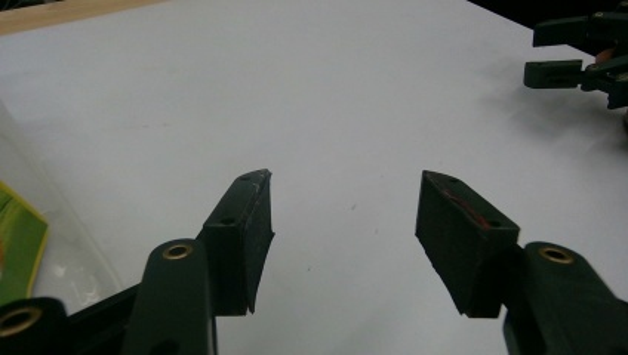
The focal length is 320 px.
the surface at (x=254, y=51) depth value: 0.320 meters.
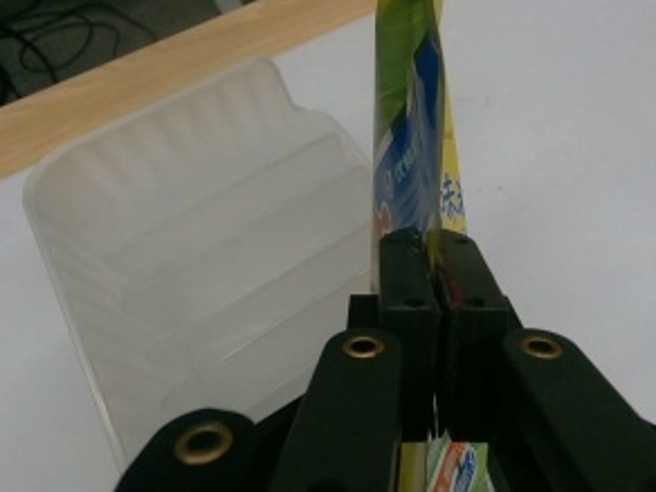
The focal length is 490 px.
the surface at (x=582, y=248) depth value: 0.266 meters.
